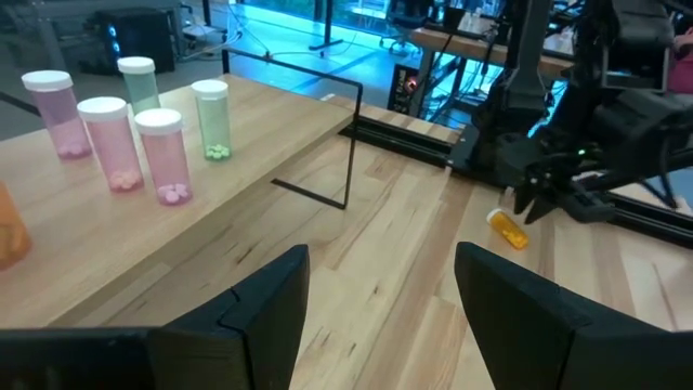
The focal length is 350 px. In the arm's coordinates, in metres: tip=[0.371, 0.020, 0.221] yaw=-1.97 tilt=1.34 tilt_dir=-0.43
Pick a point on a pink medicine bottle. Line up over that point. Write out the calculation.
Pink medicine bottle: pixel (157, 120)
Going straight down, the gripper lands: below the image
Error right in the image ≈ -0.128 m
Error up in the image ≈ 0.123 m
Image right, in the arm's axes = (cos(yaw), sin(yaw)) = (cos(-1.97), sin(-1.97)) = (-0.389, -0.921)
Image up, in the arm's axes = (-sin(yaw), cos(yaw)) = (0.921, -0.389)
Move = error right × image right + error up × image up = -0.128 × (-0.389, -0.921) + 0.123 × (0.921, -0.389) = (0.163, 0.070) m
Goal = tip + move = (0.371, 0.020) + (0.163, 0.070) = (0.534, 0.090) m
Length of the move = √(0.163² + 0.070²) = 0.177 m
Lined up already (within 0.02 m)? 0.177 ≥ 0.02, so no
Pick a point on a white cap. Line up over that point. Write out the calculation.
White cap: pixel (44, 80)
Going straight down, the gripper lands: below the image
Error right in the image ≈ -0.223 m
Error up in the image ≈ 0.164 m
Image right, in the arm's axes = (cos(yaw), sin(yaw)) = (cos(-1.97), sin(-1.97)) = (-0.389, -0.921)
Image up, in the arm's axes = (-sin(yaw), cos(yaw)) = (0.921, -0.389)
Move = error right × image right + error up × image up = -0.223 × (-0.389, -0.921) + 0.164 × (0.921, -0.389) = (0.238, 0.142) m
Goal = tip + move = (0.371, 0.020) + (0.238, 0.142) = (0.609, 0.162) m
Length of the move = √(0.238² + 0.142²) = 0.277 m
Lined up already (within 0.02 m)? 0.277 ≥ 0.02, so no
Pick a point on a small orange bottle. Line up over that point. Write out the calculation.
Small orange bottle: pixel (15, 239)
Going straight down, the gripper lands: below the image
Error right in the image ≈ -0.184 m
Error up in the image ≈ 0.062 m
Image right, in the arm's axes = (cos(yaw), sin(yaw)) = (cos(-1.97), sin(-1.97)) = (-0.389, -0.921)
Image up, in the arm's axes = (-sin(yaw), cos(yaw)) = (0.921, -0.389)
Move = error right × image right + error up × image up = -0.184 × (-0.389, -0.921) + 0.062 × (0.921, -0.389) = (0.129, 0.145) m
Goal = tip + move = (0.371, 0.020) + (0.129, 0.145) = (0.500, 0.165) m
Length of the move = √(0.129² + 0.145²) = 0.194 m
Lined up already (within 0.02 m)? 0.194 ≥ 0.02, so no
